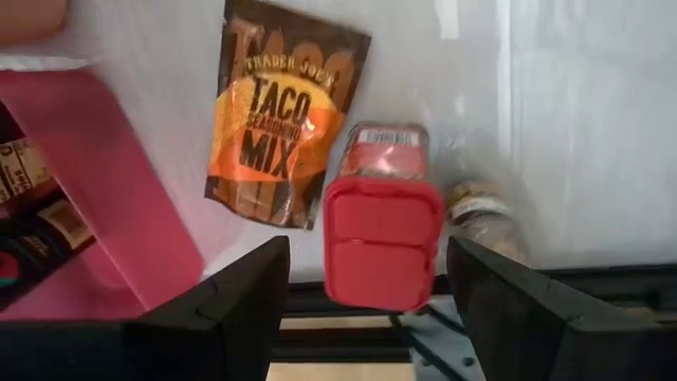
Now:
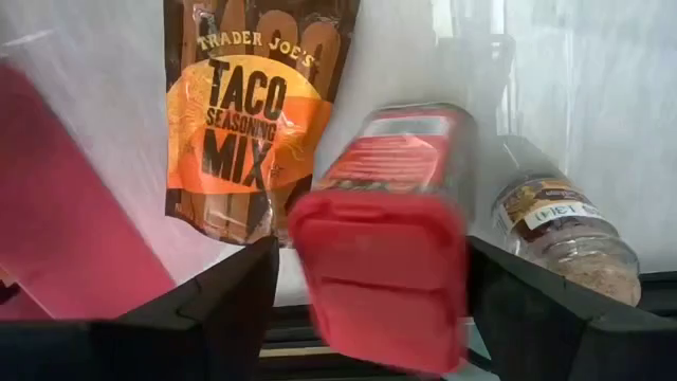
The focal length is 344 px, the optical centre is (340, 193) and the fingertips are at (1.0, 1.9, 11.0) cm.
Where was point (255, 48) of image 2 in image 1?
[289, 69]
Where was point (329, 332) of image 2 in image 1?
[333, 281]
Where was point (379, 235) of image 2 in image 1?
[390, 206]
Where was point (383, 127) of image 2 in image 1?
[373, 136]
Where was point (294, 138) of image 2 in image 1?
[314, 140]
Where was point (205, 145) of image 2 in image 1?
[244, 142]
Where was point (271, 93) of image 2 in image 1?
[298, 105]
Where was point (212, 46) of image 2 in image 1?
[256, 65]
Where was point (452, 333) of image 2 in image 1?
[425, 277]
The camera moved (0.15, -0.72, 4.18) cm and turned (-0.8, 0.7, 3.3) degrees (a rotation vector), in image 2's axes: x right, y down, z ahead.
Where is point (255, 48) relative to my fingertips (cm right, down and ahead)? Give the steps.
Match in image 1: (289, 69)
Lens distortion: small
Corrected for the turn = (289, 69) rotated by (0.8, -0.7, -3.3) degrees = (277, 67)
Parallax in x = 277 − 255 = 22 px
Pixels from centre = 277 − 340 = -63 px
Depth = (focal length × move right − pixels from centre × move ahead) / parallax = (344 × 0.15 − (-63) × 4.18) / 22 = (51.6 − (-263.34)) / 22 = 314.94 / 22 = 14.3 cm
Right of the camera = (x − centre x) × depth / focal length = (255 − 340) × 14.3 / 344 = -3.5 cm
Down from the camera = (y − centre y) × depth / focal length = (48 − 193) × 14.3 / 344 = -6.0 cm
Offset = (right, down, depth) − fingertips = (-3.5, -6.0, 14.3) − (1.0, 1.9, 11.0) = (-4.5, -7.9, 3.3) cm
If I closed now, would that point be between the fingertips? no
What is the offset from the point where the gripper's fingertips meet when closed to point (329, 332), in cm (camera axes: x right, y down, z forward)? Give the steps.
Match in image 1: (333, 281)
Lens distortion: small
Corrected for the turn = (333, 281) rotated by (0.8, -0.7, -3.3) degrees = (334, 276)
Parallax in y = 276 − 332 = -56 px
Pixels from centre = 276 − 193 = 83 px
Depth = (focal length × move down − pixels from centre × move ahead) / parallax = (344 × (-0.72) − 83 × 4.18) / (-56) = (-247.68 − 346.94) / (-56) = -594.62 / (-56) = 10.6 cm
Right of the camera = (x − centre x) × depth / focal length = (329 − 340) × 10.6 / 344 = -0.3 cm
Down from the camera = (y − centre y) × depth / focal length = (332 − 193) × 10.6 / 344 = 4.3 cm
Offset = (right, down, depth) − fingertips = (-0.3, 4.3, 10.6) − (1.0, 1.9, 11.0) = (-1.3, 2.4, -0.4) cm
If I closed now, would that point be between the fingertips? no
